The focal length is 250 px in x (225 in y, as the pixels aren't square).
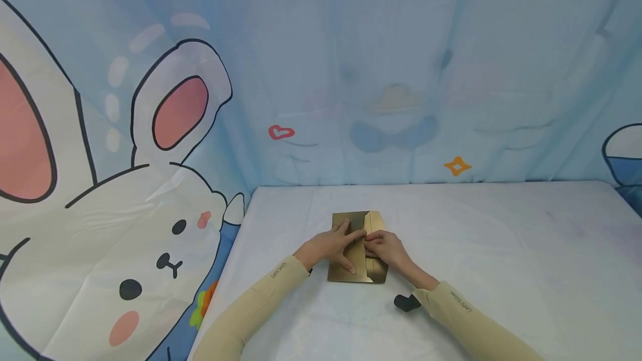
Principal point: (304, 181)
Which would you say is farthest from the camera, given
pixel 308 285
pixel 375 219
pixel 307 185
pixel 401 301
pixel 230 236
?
pixel 307 185

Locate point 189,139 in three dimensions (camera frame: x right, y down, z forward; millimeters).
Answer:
(-256, -104, 550)

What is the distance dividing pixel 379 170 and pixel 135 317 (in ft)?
2.257

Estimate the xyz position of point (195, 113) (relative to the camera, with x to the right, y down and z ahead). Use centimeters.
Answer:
(-24.1, -16.4, 54.4)

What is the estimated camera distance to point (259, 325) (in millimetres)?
434

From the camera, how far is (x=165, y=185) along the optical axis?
49.5 centimetres

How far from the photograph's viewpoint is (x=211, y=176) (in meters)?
0.634

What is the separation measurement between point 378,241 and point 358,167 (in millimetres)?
251

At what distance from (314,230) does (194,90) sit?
1.632ft

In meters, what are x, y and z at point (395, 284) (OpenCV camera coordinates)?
(0.215, 0.271, 0.579)

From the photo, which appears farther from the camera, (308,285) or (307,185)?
(307,185)

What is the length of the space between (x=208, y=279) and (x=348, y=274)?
35.7cm

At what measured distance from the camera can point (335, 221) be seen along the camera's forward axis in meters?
0.735

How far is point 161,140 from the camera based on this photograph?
0.501 metres

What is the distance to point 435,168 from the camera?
2.345ft

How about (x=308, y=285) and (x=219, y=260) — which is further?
(x=219, y=260)

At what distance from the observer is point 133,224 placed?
1.447ft

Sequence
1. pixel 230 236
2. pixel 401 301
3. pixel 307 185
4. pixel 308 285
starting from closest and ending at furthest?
pixel 401 301 < pixel 308 285 < pixel 230 236 < pixel 307 185

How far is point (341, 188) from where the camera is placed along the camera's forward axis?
820mm

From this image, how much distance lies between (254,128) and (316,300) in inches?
19.86

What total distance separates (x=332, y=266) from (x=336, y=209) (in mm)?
198

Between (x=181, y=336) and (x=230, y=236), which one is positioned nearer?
(x=181, y=336)

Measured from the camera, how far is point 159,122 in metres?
0.499
